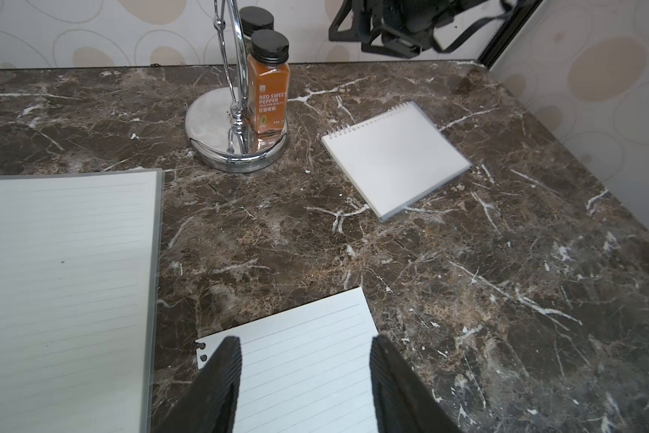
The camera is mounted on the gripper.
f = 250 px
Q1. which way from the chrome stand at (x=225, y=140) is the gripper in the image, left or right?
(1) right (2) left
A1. (1) right

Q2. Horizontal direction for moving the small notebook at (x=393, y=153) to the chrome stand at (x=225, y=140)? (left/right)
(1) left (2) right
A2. (1) left

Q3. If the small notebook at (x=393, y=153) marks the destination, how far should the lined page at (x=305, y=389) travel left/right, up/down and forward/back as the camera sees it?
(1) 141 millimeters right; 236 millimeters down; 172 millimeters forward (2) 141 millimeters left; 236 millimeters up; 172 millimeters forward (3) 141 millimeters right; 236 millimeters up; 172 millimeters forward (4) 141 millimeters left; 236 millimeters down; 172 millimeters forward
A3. (3) 141 millimeters right; 236 millimeters up; 172 millimeters forward

